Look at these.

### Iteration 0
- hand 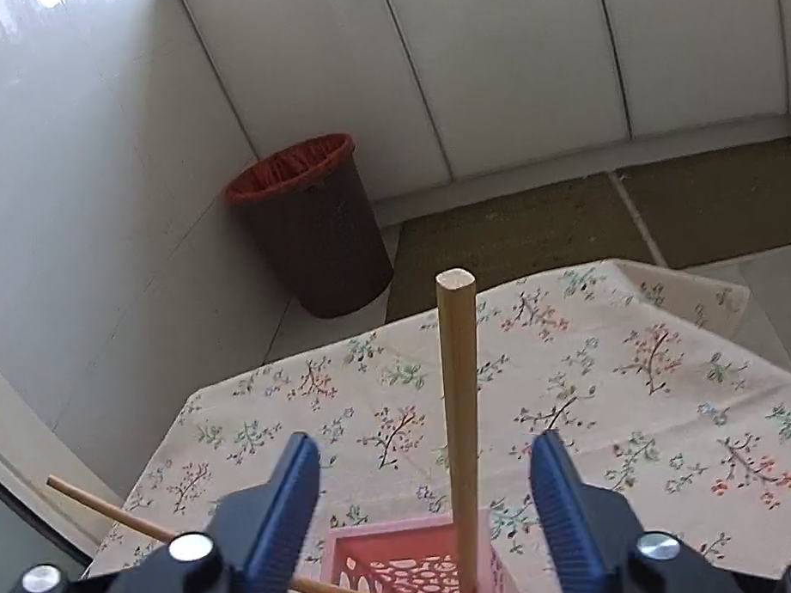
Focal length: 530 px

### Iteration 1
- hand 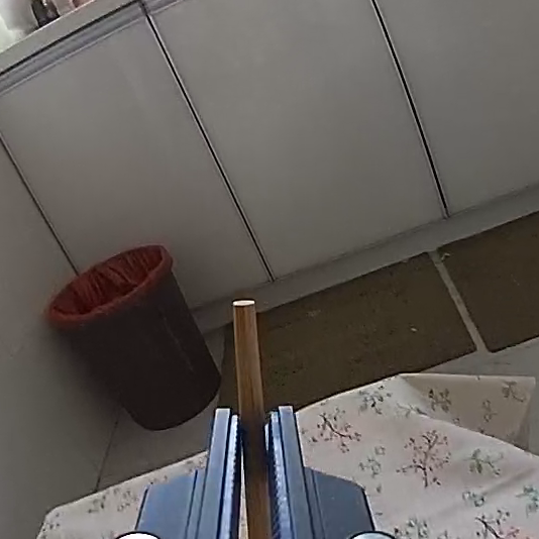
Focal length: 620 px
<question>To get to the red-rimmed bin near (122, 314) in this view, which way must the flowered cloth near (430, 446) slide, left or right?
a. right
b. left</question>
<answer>b. left</answer>
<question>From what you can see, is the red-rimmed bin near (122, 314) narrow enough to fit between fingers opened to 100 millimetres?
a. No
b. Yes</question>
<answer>a. No</answer>
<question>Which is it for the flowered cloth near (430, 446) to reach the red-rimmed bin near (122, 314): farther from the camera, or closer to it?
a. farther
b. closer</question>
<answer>a. farther</answer>
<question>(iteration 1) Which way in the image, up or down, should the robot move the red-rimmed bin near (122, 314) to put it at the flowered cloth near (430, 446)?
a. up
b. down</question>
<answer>b. down</answer>
